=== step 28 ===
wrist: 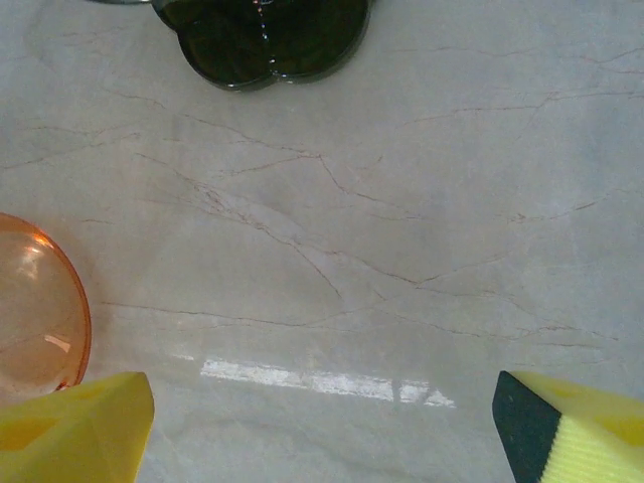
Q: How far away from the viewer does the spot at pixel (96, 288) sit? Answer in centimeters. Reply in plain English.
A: The depth of the spot at pixel (96, 288) is 18.3 cm.
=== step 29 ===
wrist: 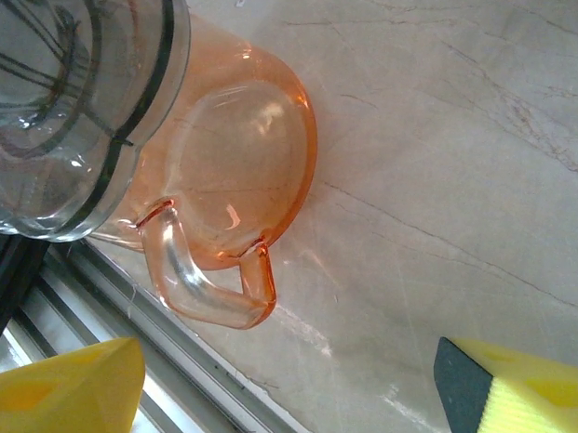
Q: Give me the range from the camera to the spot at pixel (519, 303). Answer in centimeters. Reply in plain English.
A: The camera is separated from the spot at pixel (519, 303) by 12.0 cm.
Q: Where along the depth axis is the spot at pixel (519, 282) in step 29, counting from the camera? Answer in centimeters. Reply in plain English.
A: The spot at pixel (519, 282) in step 29 is at a depth of 12.1 cm.
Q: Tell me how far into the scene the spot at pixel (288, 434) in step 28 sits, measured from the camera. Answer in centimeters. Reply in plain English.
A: The depth of the spot at pixel (288, 434) in step 28 is 16.7 cm.
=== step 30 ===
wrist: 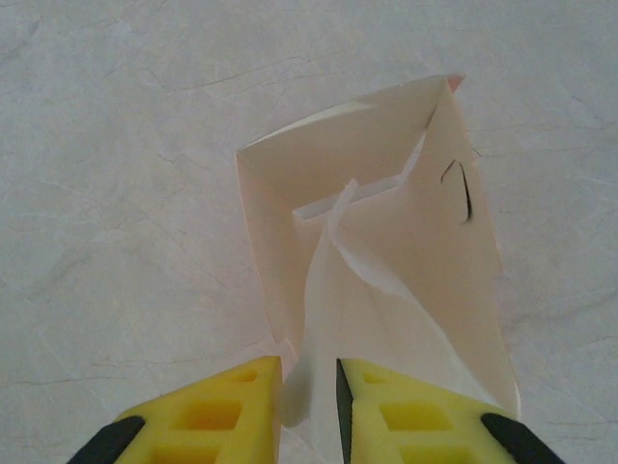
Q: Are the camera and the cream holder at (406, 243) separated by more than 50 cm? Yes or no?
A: no
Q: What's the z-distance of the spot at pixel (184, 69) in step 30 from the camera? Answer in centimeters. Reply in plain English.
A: Relative to the camera, the spot at pixel (184, 69) in step 30 sits at a depth of 20.7 cm.
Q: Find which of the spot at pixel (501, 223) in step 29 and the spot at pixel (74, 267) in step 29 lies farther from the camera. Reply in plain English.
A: Of the spot at pixel (501, 223) in step 29 and the spot at pixel (74, 267) in step 29, the camera is farther from the spot at pixel (74, 267) in step 29.
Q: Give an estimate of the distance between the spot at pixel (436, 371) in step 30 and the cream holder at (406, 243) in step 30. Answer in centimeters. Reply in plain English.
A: Between the spot at pixel (436, 371) in step 30 and the cream holder at (406, 243) in step 30, the distance is 6.2 cm.
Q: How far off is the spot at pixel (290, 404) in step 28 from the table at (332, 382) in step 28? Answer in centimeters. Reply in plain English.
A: Measured in 3D, the distance from the table at (332, 382) in step 28 to the spot at pixel (290, 404) in step 28 is 2.1 cm.
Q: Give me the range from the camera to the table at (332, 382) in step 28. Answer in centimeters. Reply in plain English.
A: The table at (332, 382) in step 28 lies at roughly 16.1 cm from the camera.
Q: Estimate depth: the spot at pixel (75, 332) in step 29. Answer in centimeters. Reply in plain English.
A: The distance from the camera to the spot at pixel (75, 332) in step 29 is 22.1 cm.
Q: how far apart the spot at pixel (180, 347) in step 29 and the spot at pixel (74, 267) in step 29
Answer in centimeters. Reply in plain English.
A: The estimated distance from the spot at pixel (74, 267) in step 29 to the spot at pixel (180, 347) in step 29 is 10.1 cm.
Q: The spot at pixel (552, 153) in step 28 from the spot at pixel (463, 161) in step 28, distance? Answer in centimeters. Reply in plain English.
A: The spot at pixel (552, 153) in step 28 and the spot at pixel (463, 161) in step 28 sit about 3.0 cm from each other.
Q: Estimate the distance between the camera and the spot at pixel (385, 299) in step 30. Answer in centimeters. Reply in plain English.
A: Relative to the camera, the spot at pixel (385, 299) in step 30 sits at a depth of 18.4 cm.
